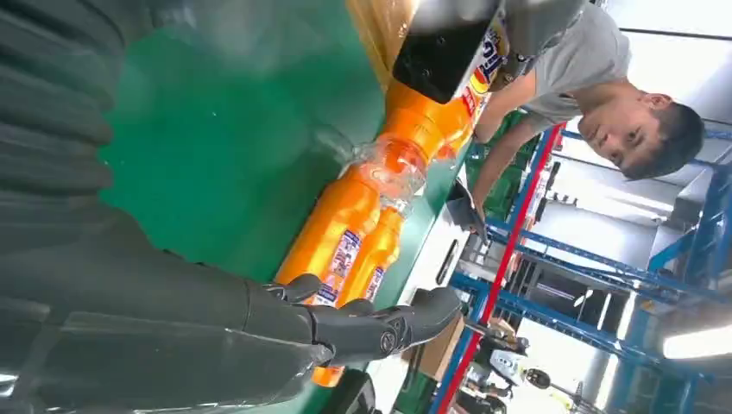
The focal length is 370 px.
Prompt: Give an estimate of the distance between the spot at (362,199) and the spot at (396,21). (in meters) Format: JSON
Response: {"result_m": 0.229}

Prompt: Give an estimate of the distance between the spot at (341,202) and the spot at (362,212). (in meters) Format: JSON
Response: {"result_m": 0.030}

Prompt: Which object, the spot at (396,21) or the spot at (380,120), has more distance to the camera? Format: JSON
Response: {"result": "spot at (380,120)"}

